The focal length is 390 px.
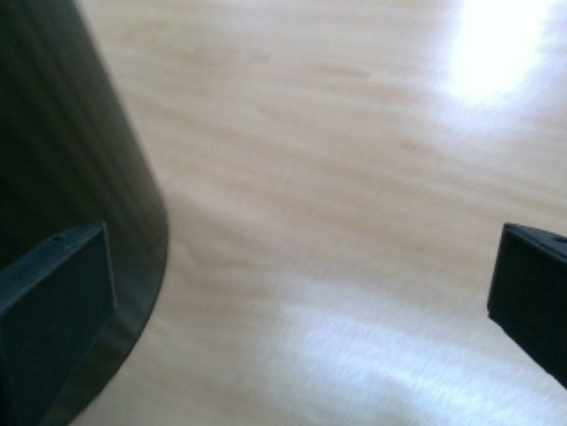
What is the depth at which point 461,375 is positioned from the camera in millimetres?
152

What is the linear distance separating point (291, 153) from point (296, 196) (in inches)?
1.19

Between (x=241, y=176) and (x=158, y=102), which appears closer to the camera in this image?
(x=241, y=176)

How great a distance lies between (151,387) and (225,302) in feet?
0.152

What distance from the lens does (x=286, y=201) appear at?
0.668 feet

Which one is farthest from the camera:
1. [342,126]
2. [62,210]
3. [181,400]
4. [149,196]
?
[342,126]

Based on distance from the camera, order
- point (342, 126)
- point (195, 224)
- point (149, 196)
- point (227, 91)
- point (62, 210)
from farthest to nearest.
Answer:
1. point (227, 91)
2. point (342, 126)
3. point (195, 224)
4. point (149, 196)
5. point (62, 210)

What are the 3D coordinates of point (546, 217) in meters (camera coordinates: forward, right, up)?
(0.187, 0.124, -0.002)

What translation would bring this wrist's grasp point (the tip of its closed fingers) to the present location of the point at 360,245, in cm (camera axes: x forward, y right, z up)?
(7.3, 3.3, -0.9)

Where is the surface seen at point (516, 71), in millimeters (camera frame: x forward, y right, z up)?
(243, 143, 87)

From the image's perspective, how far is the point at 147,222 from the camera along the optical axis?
6.70 inches

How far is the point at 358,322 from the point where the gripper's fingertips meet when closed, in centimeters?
7.3

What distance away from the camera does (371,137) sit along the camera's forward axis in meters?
0.223

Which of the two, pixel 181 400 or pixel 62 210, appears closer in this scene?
pixel 62 210

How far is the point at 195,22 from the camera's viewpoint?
31.1 cm

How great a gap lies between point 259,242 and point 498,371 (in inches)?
4.44

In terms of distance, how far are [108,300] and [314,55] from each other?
0.237m

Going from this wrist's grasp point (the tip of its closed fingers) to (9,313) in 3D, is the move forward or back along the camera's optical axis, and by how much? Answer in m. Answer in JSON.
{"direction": "back", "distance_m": 0.060}

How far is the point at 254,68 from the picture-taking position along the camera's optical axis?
0.269 metres

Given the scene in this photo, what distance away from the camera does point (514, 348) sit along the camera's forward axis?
15.6 centimetres

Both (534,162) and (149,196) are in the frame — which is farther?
(534,162)

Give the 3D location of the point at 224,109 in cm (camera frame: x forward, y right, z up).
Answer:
(24.8, -3.9, 6.7)

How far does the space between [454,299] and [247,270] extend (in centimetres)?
9.2

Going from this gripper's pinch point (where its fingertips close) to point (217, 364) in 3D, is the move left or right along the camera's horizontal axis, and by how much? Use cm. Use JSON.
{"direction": "left", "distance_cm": 3.1}

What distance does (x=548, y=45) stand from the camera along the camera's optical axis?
25.5 centimetres

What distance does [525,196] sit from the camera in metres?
0.194

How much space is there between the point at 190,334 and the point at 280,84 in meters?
0.169
